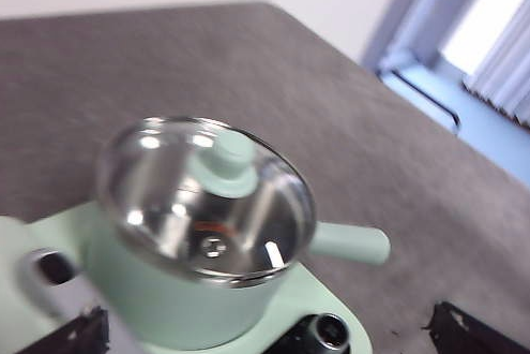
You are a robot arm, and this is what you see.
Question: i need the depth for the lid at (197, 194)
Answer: roughly 32.1 cm

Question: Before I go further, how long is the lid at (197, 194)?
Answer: roughly 15.4 cm

